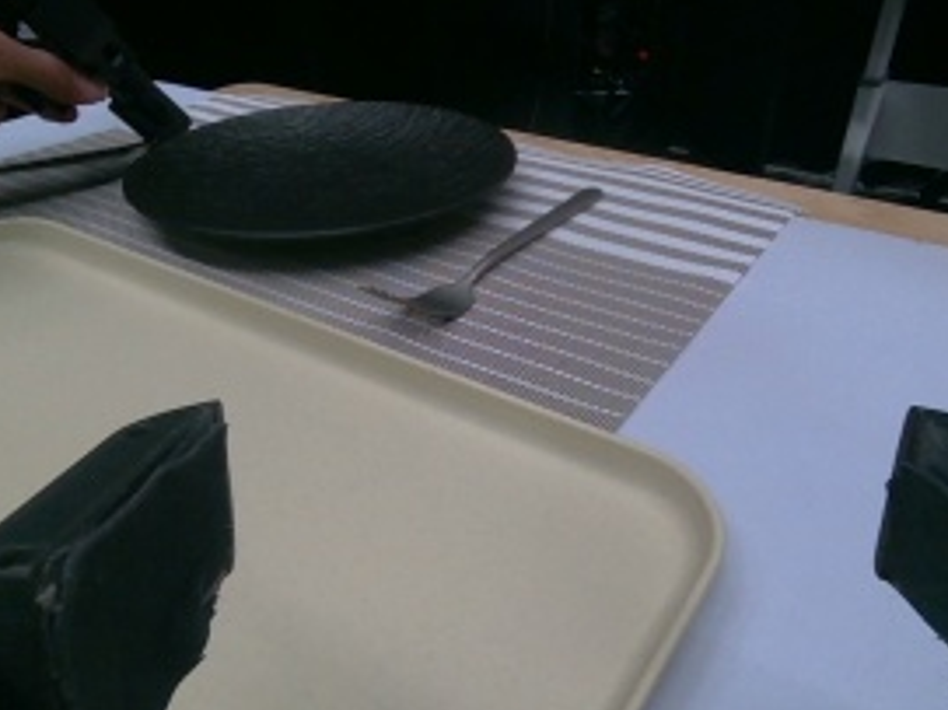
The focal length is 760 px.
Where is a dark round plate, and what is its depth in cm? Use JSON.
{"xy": [351, 166], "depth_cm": 44.2}
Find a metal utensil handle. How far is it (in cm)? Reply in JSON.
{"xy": [585, 197], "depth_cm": 40.8}
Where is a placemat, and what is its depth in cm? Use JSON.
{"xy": [596, 306], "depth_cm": 32.4}
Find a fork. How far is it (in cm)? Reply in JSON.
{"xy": [446, 302], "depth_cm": 32.5}
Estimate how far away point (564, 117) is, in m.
1.653
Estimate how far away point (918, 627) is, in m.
0.191
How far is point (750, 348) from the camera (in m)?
0.296
